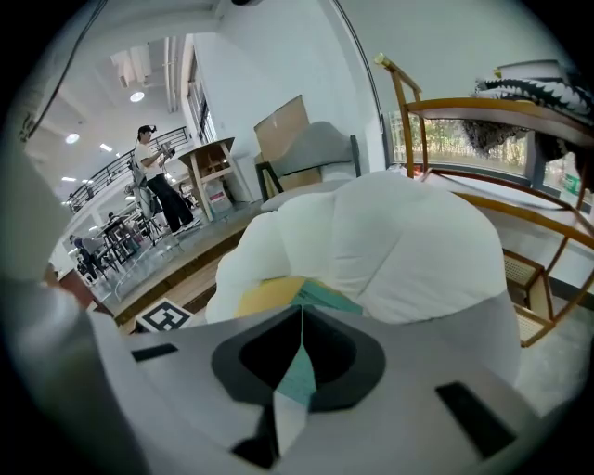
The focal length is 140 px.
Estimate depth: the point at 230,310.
0.425 m
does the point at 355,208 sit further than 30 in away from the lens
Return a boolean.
false
